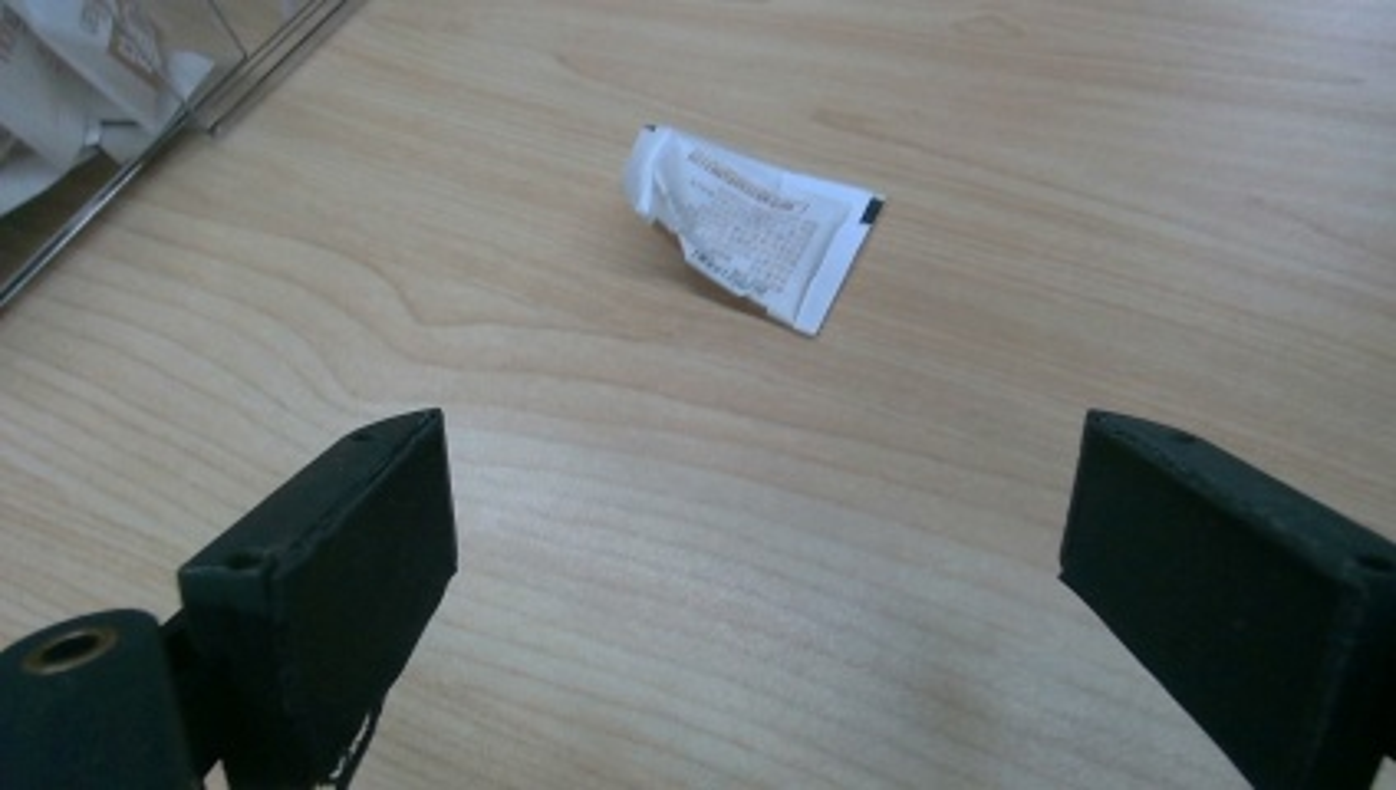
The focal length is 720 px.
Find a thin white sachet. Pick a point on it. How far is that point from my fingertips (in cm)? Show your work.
Where the fingertips would meet: pixel (752, 449), depth: about 11.2 cm
Thin white sachet: pixel (768, 222), depth: about 18.4 cm
Forward = object depth - fingertip depth = 18.4 - 11.2 = 7.2 cm
Right of the fingertips: about 1.0 cm
Down from the fingertips: about -5.3 cm
Straight-line distance = sqrt(forward^2 + right^2 + down^2) = sqrt(7.2^2 + 1.0^2 + (-5.3)^2) = 9.0 cm
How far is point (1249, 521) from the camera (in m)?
0.067
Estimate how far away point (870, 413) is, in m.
0.161
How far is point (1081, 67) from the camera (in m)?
0.214
